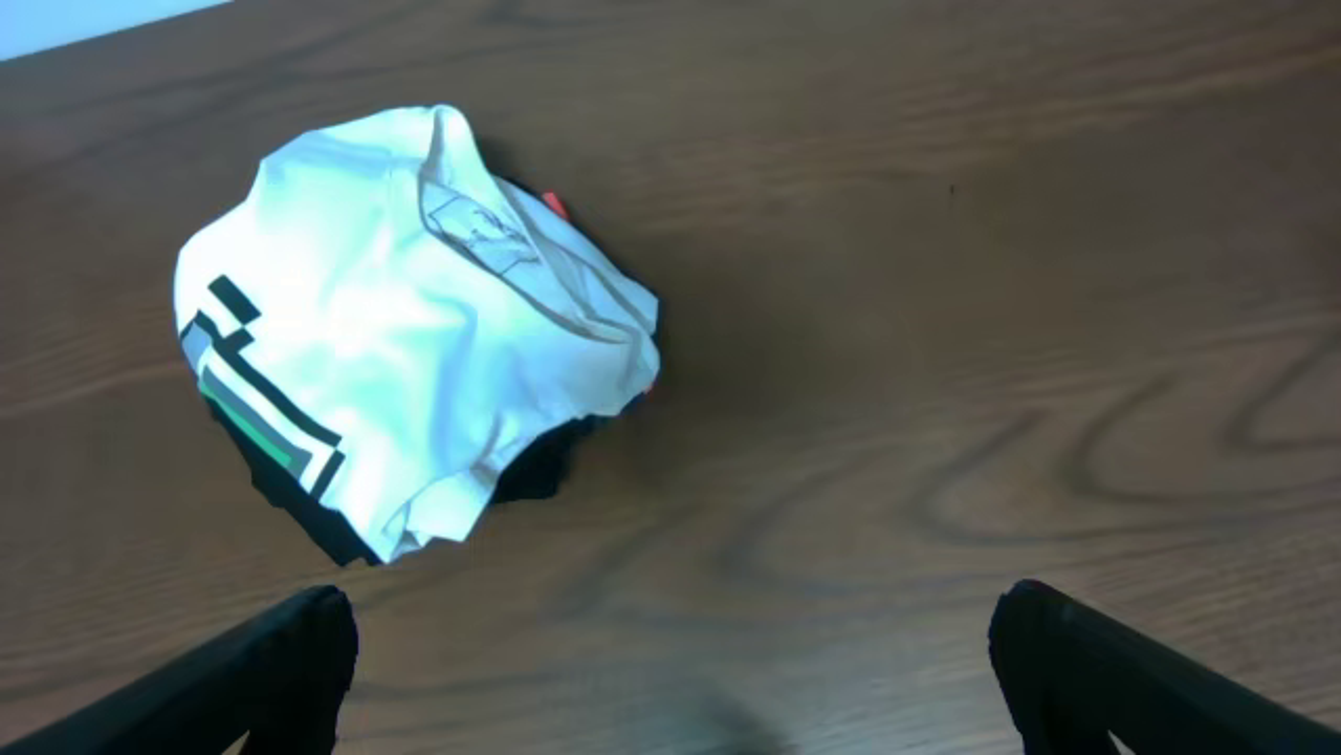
(1) Is the white cloth at pixel (449, 328) small enough across to fit a 40 cm opening?
Solution: Yes.
